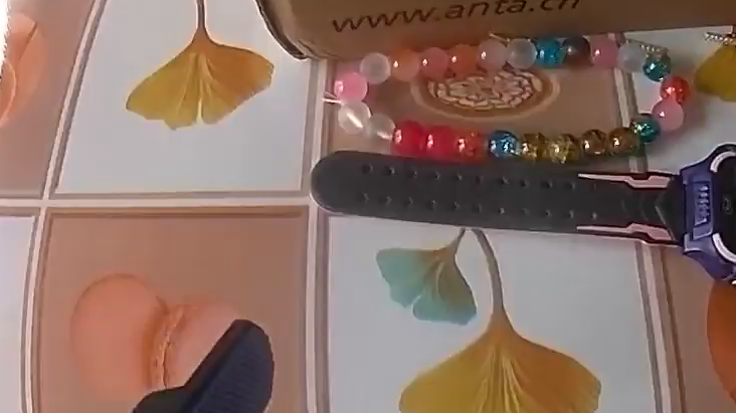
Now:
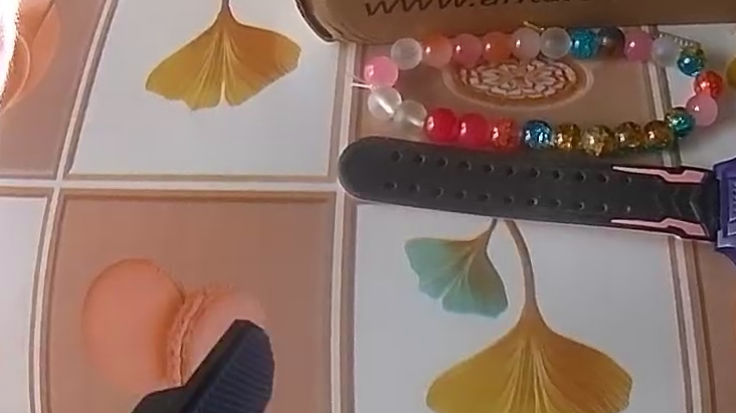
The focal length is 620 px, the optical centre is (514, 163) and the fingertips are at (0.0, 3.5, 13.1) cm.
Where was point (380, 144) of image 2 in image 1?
[350, 158]
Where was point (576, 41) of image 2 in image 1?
[542, 51]
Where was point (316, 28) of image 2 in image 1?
[286, 46]
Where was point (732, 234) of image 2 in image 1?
[698, 238]
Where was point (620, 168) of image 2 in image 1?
[586, 175]
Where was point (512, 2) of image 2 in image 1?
[476, 15]
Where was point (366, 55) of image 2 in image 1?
[336, 71]
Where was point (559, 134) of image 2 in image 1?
[524, 143]
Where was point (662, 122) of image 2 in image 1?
[627, 128]
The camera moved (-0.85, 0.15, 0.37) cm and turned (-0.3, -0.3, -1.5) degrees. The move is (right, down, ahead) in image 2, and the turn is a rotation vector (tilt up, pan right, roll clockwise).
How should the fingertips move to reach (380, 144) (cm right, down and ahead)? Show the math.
Match in image 1: (350, 158)
Lens distortion: small
Corrected for the turn = (350, 158) rotated by (0.3, 0.3, 1.5) degrees = (354, 151)
Shift in x = 354 − 380 = -26 px
Pixels from centre = 354 − 514 = -160 px
Depth = (focal length × move right − pixels from centre × move ahead) ÷ shift = (620 × (-0.85) − (-160) × 0.37) ÷ (-26) = (-527 − (-59.2)) ÷ (-26) = -467.8 ÷ (-26) = 18.0 cm
Right of the camera = (x − centre x) × depth ÷ focal length = (380 − 514) × 18.0 ÷ 620 = -3.9 cm
Down from the camera = (y − centre y) × depth ÷ focal length = (144 − 163) × 18.0 ÷ 620 = -0.6 cm
From the fingertips = (right, down, depth) − fingertips = (-3.9, -0.6, 18.0) − (0.0, 3.5, 13.1) = (-3.9, -4.1, 4.9) cm
Would the fingertips close on that exact spot? no
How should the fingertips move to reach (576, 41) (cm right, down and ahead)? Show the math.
Match in image 1: (542, 51)
Lens distortion: small
Corrected for the turn = (542, 51) rotated by (0.3, 0.3, 1.5) degrees = (548, 48)
Shift in x = 548 − 576 = -28 px
Pixels from centre = 548 − 514 = 34 px
Depth = (focal length × move right − pixels from centre × move ahead) ÷ shift = (620 × (-0.85) − 34 × 0.37) ÷ (-28) = (-527 − 12.58) ÷ (-28) = -539.58 ÷ (-28) = 19.3 cm
Right of the camera = (x − centre x) × depth ÷ focal length = (576 − 514) × 19.3 ÷ 620 = 1.9 cm
Down from the camera = (y − centre y) × depth ÷ focal length = (41 − 163) × 19.3 ÷ 620 = -3.8 cm
From the fingertips = (right, down, depth) − fingertips = (1.9, -3.8, 19.3) − (0.0, 3.5, 13.1) = (1.9, -7.3, 6.2) cm
Would the fingertips close on that exact spot? no
